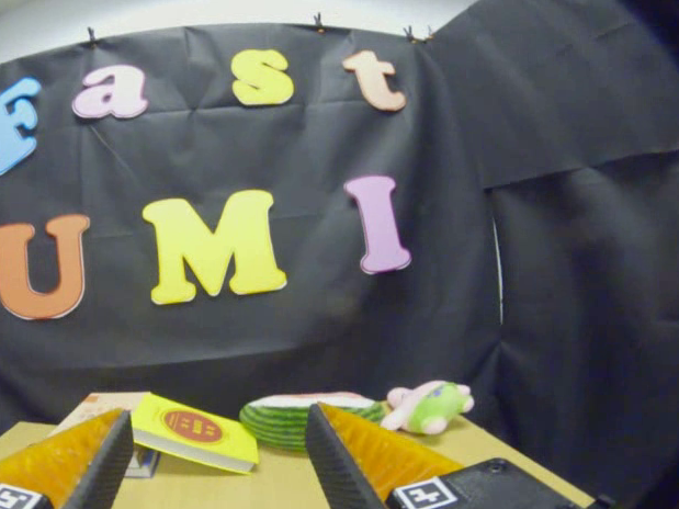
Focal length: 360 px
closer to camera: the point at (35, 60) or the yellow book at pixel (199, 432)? That's the yellow book at pixel (199, 432).
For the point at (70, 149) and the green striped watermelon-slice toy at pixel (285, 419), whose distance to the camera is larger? The point at (70, 149) is farther.
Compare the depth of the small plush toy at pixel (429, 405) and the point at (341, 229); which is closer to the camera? The small plush toy at pixel (429, 405), by the look of it.
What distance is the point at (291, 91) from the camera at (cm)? It's 98.9 centimeters away.
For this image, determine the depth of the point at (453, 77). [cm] Its depth is about 110.6 centimeters.
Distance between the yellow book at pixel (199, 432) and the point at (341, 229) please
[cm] I get 67.4 centimeters.
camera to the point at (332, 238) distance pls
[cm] Looks like 97.4 centimeters.
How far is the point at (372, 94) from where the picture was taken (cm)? Estimated at 105.7 centimeters.
